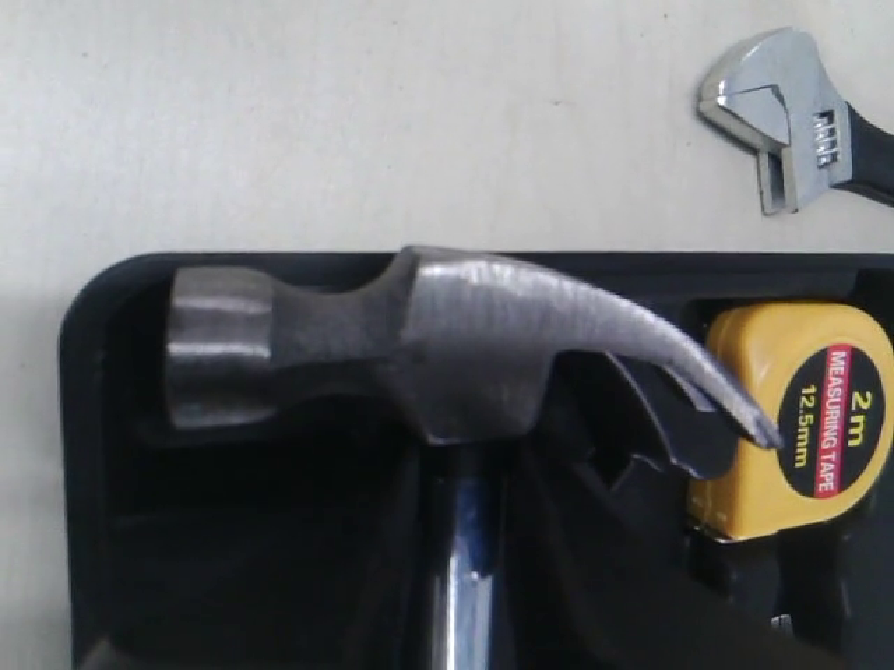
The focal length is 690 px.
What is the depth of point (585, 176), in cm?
17.9
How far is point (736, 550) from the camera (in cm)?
17.1
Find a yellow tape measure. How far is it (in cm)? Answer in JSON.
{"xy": [815, 363], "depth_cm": 16.4}
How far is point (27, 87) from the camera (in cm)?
11.9
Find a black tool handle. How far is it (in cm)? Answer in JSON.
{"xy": [870, 143], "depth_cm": 22.4}
